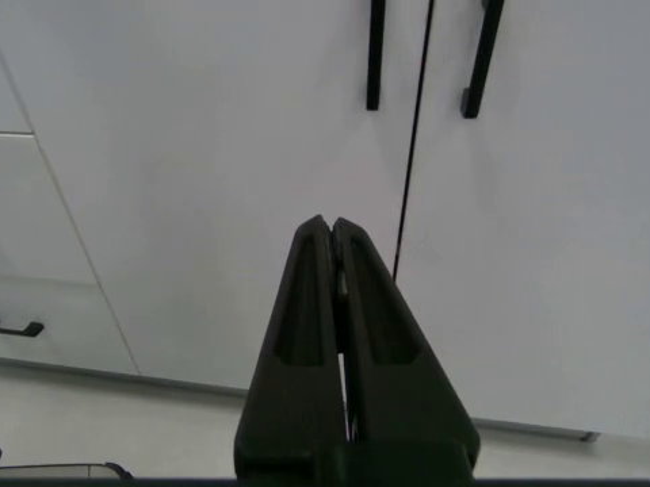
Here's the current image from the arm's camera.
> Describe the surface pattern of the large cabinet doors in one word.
Plain
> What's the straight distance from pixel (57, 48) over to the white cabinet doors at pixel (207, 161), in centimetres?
approx. 16.6 cm
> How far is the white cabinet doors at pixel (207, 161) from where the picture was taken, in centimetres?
approx. 44.3 cm
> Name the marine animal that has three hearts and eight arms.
An octopus
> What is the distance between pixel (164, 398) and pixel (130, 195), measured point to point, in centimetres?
approx. 44.9 cm
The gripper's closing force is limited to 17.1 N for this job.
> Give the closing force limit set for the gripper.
17.1 N
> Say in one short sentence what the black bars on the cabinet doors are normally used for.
They are handles used to pull the doors open.
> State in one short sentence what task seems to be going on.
A gripper seems to be facing a closed cabinet, possibly to open one of its doors.
